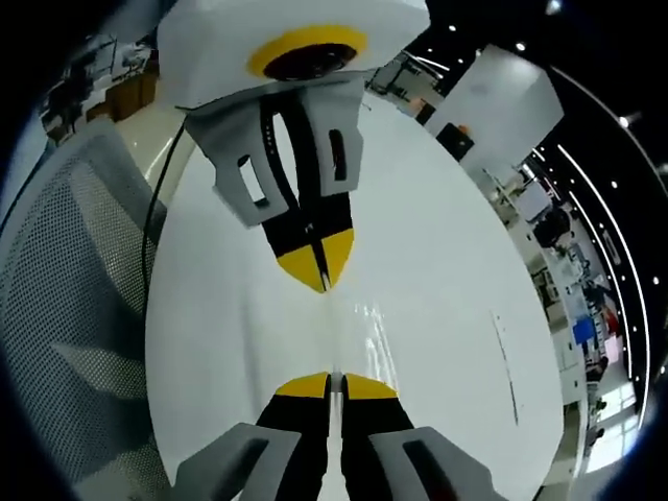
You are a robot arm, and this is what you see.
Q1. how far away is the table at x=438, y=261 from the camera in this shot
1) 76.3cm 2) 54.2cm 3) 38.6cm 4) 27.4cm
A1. 3)

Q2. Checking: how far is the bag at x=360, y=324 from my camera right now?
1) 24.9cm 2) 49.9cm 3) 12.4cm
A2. 1)

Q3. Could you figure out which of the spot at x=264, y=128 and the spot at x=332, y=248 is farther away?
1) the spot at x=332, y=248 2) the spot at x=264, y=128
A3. 1)

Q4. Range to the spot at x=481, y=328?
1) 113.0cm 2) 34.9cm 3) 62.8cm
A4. 2)

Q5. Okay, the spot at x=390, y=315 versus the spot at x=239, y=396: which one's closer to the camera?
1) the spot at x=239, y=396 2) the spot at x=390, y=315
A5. 1)

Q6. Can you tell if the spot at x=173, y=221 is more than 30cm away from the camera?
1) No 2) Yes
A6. 1)

